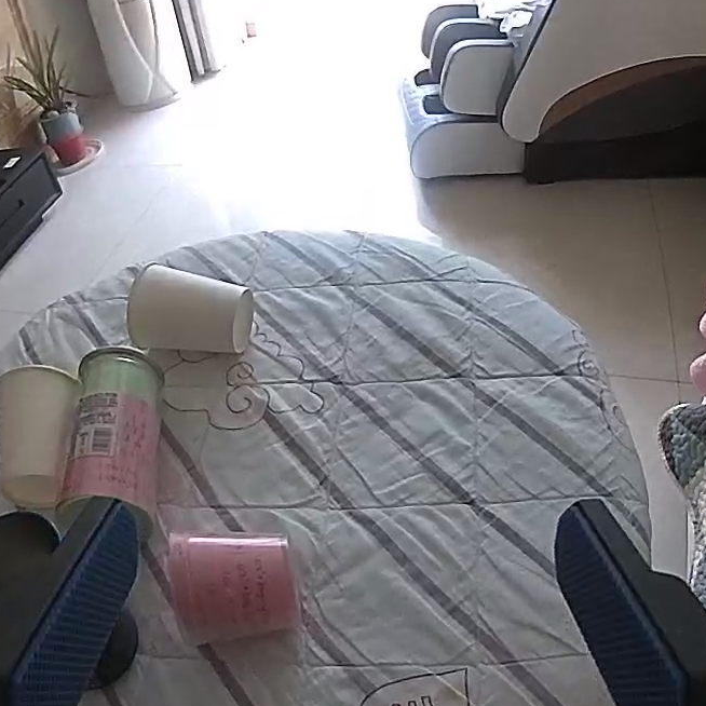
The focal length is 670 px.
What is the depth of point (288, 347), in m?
0.537
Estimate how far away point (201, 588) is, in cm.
33.6
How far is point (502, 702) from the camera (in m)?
0.321
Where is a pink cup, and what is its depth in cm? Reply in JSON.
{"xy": [232, 588], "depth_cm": 33.9}
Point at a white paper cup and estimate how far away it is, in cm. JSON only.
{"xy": [178, 311], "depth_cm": 50.5}
